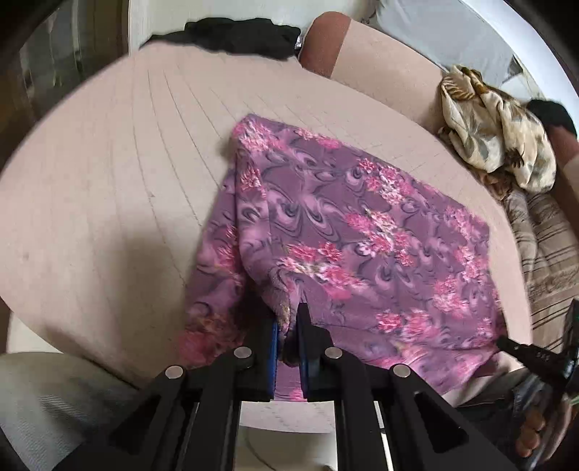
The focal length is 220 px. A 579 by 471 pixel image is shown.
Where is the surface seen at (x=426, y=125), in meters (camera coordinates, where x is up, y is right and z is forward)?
(0.374, 0.424, 0.496)

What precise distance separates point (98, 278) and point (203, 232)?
0.11 metres

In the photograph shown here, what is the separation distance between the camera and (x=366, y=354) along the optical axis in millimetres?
133

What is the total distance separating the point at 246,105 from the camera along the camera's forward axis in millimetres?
286

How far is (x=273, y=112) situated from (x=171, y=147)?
6.44 inches

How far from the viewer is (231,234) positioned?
0.17 m

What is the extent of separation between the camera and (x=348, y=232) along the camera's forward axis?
0.608 feet

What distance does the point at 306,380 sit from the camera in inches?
2.62

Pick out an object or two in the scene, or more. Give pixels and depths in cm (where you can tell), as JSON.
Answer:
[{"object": "purple floral garment", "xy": [362, 232], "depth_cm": 19.0}, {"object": "black garment", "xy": [238, 34]}]

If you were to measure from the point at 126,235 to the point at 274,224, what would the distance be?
134 millimetres

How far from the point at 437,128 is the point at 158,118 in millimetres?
718

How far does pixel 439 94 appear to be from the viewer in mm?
412

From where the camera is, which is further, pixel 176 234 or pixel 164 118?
pixel 164 118

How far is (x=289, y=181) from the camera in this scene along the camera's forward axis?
19.7 centimetres

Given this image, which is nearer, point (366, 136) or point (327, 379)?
point (327, 379)

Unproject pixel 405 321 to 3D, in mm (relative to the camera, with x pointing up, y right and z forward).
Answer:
(-58, 98, 156)

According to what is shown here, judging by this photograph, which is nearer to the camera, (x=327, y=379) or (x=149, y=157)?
(x=327, y=379)

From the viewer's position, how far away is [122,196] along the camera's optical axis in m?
0.18
